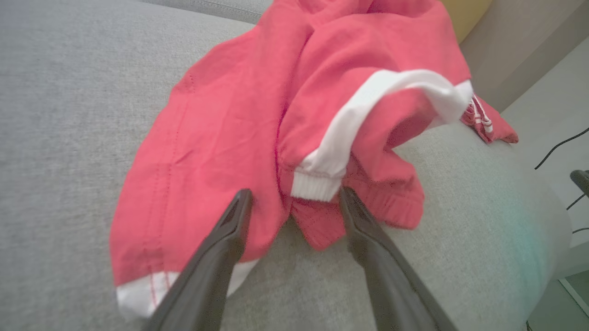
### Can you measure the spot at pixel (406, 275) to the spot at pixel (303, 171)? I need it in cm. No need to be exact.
The distance is about 5 centimeters.

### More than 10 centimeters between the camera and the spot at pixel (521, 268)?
yes

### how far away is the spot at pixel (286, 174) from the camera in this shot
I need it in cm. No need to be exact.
That's 10 centimeters.

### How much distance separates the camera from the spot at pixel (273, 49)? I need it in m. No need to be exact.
Looks like 0.11 meters.

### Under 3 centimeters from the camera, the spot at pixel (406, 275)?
no

